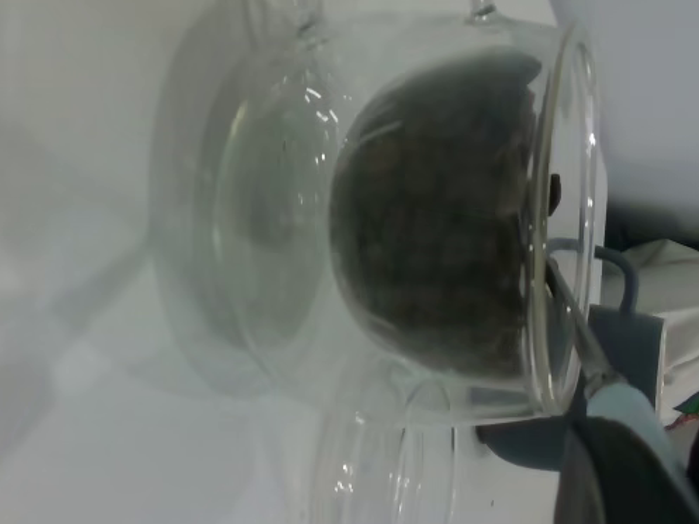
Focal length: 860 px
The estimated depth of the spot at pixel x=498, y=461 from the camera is 0.54m.
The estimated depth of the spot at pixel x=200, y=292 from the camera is 0.21m.
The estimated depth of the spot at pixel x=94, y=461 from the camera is 0.18m.
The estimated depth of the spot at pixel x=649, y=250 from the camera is 1.24m.
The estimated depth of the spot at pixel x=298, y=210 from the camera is 0.26m.
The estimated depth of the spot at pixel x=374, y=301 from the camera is 0.19m.
